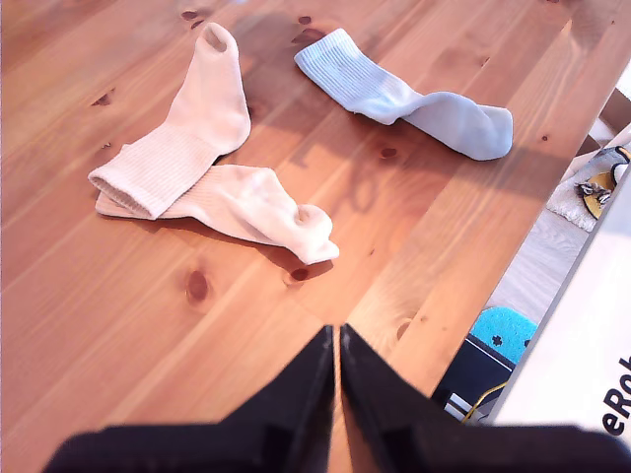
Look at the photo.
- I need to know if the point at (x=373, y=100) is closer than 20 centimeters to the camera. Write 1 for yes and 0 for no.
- 0
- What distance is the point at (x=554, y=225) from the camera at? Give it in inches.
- around 50.3 inches
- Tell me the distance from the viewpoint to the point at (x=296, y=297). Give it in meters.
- around 0.371 meters
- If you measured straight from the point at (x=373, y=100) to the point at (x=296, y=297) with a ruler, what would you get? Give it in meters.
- around 0.218 meters
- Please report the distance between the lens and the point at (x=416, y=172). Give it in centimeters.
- around 43.3 centimeters
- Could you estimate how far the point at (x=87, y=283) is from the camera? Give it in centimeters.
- around 36.4 centimeters
